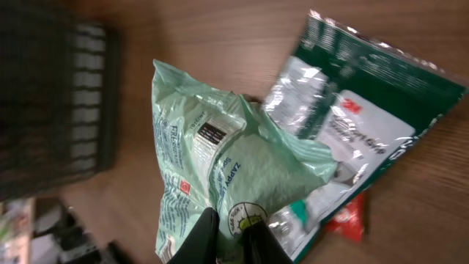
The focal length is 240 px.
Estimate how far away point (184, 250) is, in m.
0.06
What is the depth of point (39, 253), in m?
2.00
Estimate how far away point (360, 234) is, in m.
0.22
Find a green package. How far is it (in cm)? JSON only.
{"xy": [359, 98], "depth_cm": 19.5}
